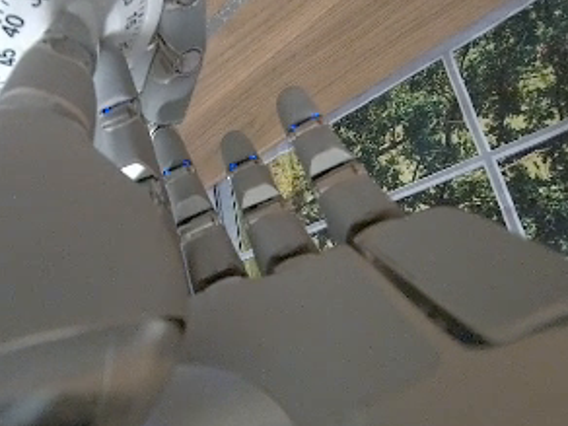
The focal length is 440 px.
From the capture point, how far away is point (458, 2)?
1.738ft

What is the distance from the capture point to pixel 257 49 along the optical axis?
1.709 feet

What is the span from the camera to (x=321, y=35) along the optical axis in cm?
52.5

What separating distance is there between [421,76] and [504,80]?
0.307 feet

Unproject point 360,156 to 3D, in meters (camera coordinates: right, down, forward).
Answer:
(0.098, -0.075, 0.652)

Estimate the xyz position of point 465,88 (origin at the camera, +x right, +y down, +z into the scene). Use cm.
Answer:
(20.3, -13.8, 57.3)

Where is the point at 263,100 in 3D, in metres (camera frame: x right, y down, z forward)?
(-0.034, -0.147, 0.616)

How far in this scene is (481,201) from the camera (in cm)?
55.5

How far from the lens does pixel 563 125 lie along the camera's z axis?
515mm

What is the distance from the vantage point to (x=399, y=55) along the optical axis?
1.943ft

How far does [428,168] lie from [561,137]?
0.13 m

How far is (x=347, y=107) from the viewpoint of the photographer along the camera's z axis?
67.1cm

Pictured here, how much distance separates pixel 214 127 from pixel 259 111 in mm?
72

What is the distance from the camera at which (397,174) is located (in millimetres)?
617

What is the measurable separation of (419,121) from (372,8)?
15.7 centimetres

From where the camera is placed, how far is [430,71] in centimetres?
59.9
